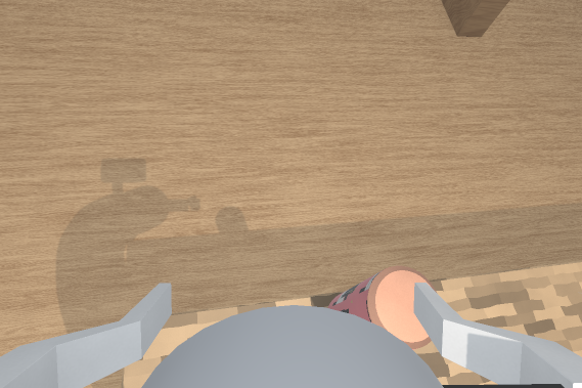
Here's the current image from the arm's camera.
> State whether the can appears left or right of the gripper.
right
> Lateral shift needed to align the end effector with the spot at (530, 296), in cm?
right: 26.2 centimeters
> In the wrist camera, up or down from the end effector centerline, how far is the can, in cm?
down: 5.1 centimeters
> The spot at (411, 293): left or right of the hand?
right
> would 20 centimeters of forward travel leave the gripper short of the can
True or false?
false
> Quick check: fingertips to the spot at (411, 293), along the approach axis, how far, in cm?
10.1 centimeters
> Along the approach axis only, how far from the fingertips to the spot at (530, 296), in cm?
24.8 centimeters
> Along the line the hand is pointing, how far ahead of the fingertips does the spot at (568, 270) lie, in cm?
27.2 centimeters
